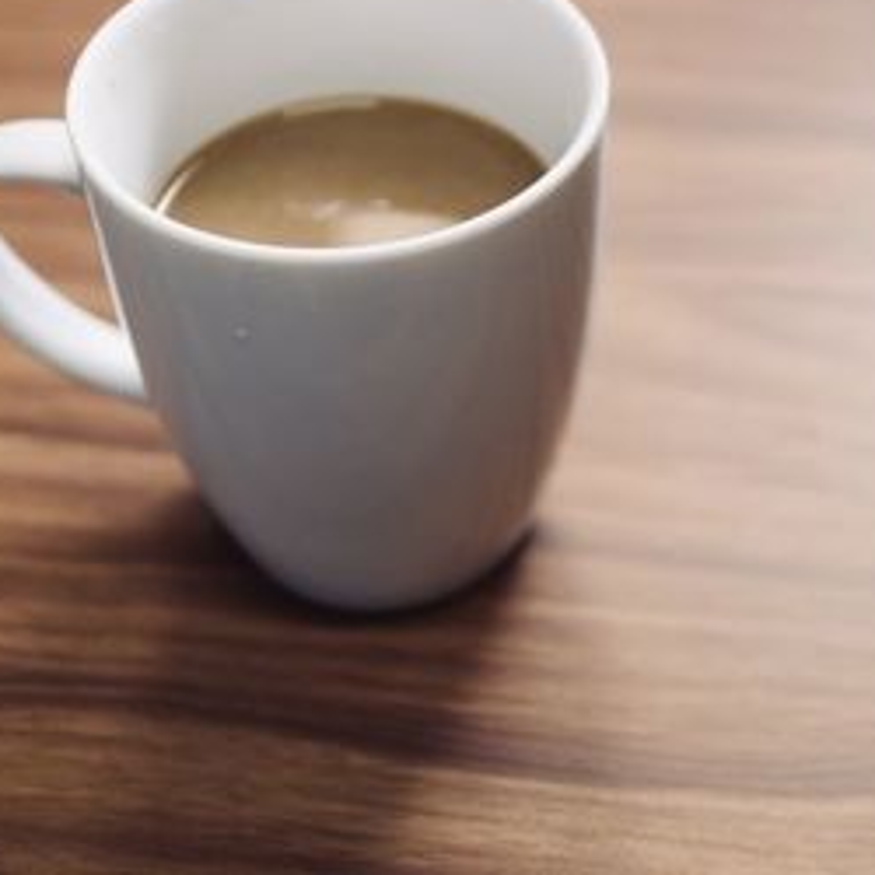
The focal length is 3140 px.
1. what depth is the mug handle at
I need it in millimeters. Use a full sentence.
The distance from the camera to the mug handle is 528 millimetres.
